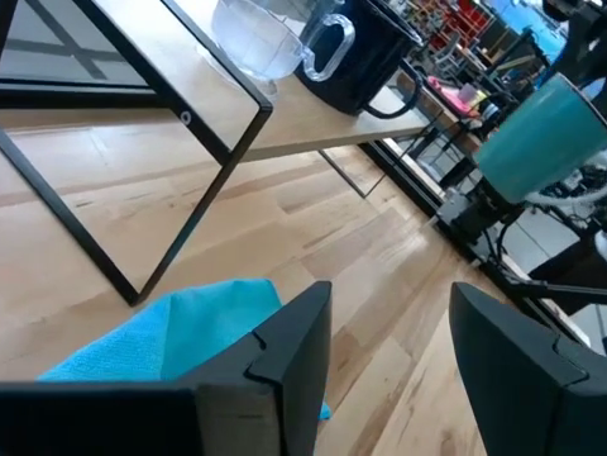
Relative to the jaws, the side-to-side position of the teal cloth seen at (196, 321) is 13 cm to the left.
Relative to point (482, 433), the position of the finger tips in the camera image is higher.
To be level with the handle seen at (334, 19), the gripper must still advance 21 cm.
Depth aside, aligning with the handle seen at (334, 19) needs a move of 3 cm to the left and 10 cm up.
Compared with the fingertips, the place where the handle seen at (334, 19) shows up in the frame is higher.
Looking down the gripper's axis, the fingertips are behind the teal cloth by 16 cm.
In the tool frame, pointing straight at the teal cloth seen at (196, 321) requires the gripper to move down.
